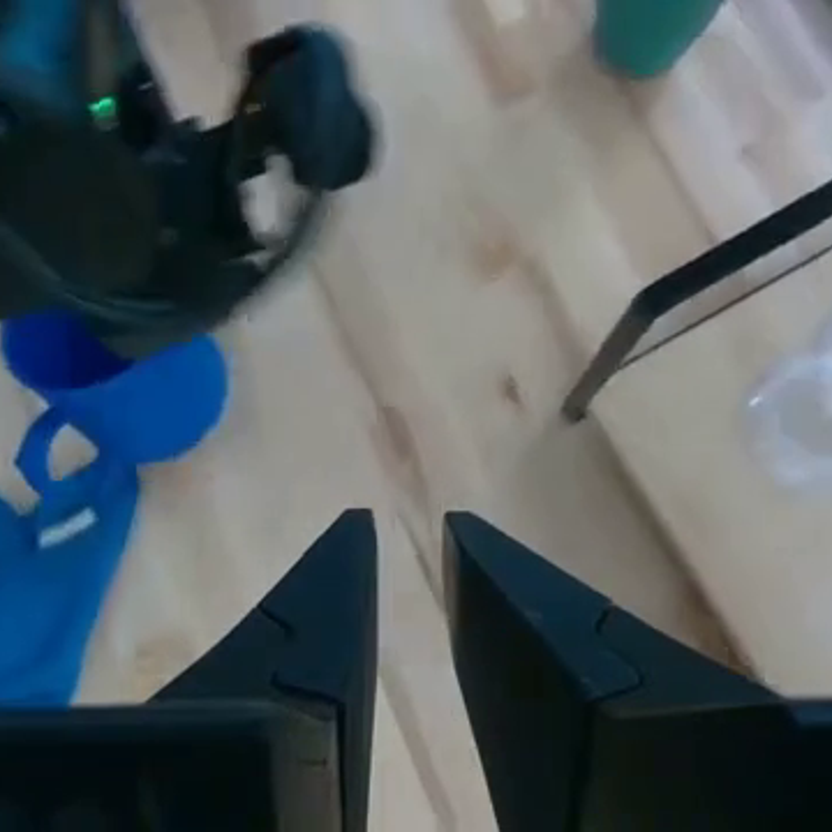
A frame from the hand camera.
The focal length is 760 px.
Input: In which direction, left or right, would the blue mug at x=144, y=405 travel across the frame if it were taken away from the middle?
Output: left
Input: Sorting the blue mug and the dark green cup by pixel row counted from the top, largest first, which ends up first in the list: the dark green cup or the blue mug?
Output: the blue mug
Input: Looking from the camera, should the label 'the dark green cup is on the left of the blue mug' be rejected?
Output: yes
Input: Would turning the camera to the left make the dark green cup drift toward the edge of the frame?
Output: yes
